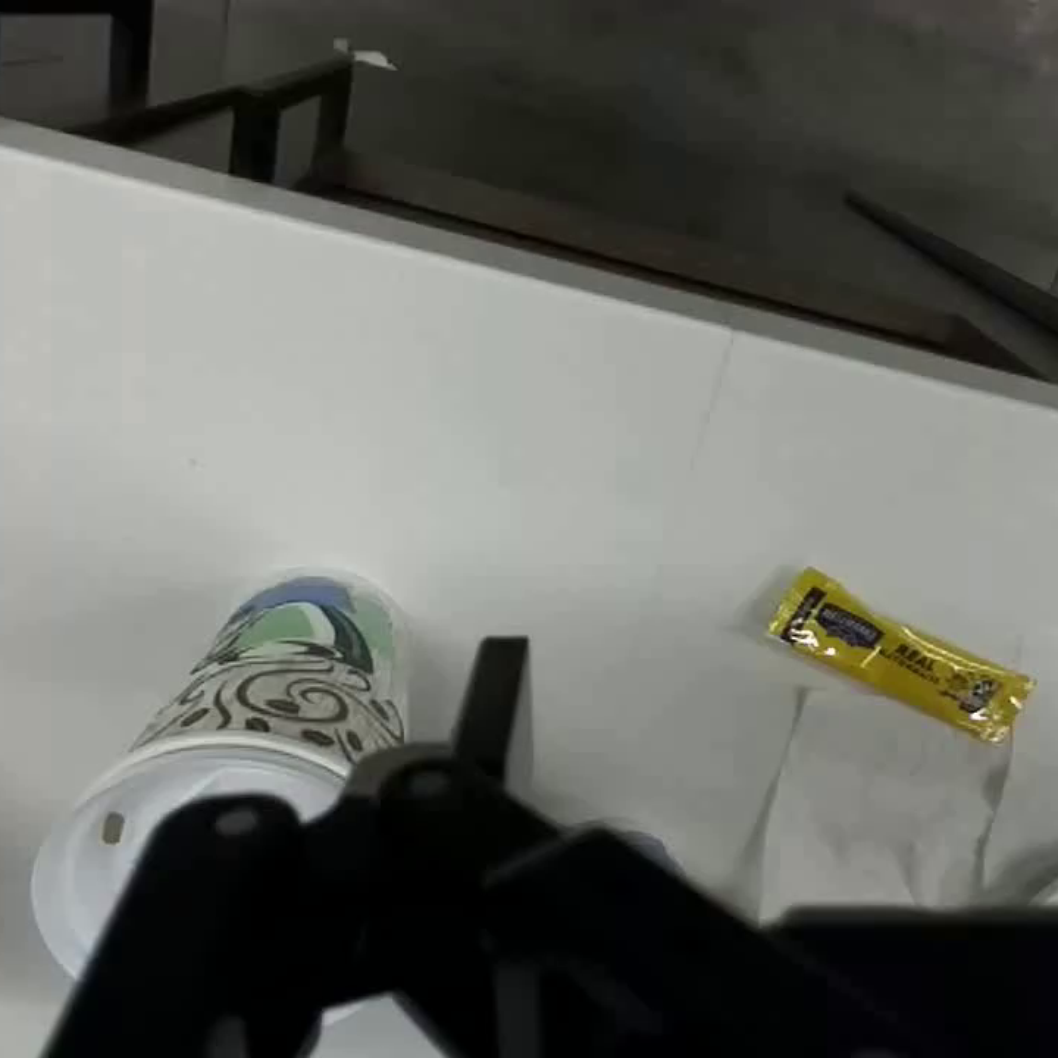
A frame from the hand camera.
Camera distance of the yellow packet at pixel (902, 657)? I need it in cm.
38.7 centimeters
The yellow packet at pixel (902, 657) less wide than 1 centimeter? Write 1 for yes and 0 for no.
0
